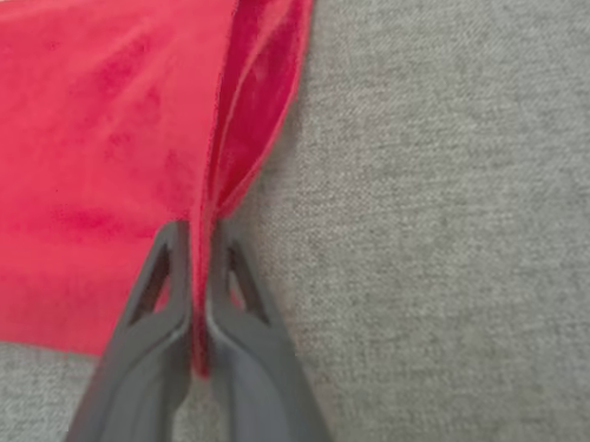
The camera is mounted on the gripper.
Q: From the spot at x=120, y=404, how far is the spot at x=402, y=388?
Options: 5.1 centimetres | 2.4 centimetres | 10.9 centimetres
A: 5.1 centimetres
Q: How far are the spot at x=204, y=40 and the spot at x=388, y=76 from each other?
Options: 2.0 centimetres | 4.0 centimetres
A: 4.0 centimetres
Q: Quick one: depth of the spot at x=120, y=404?
Options: 14.8 centimetres | 6.8 centimetres | 3.1 centimetres | 32.6 centimetres
A: 6.8 centimetres
Q: How far does the spot at x=397, y=149 lie from the point of view of this shot?
Options: 11.9 centimetres | 2.8 centimetres | 5.8 centimetres | 1.4 centimetres
A: 11.9 centimetres
Q: Find the distance between the spot at x=5, y=154 and the spot at x=397, y=149.
Options: 9.1 centimetres | 6.2 centimetres
A: 9.1 centimetres
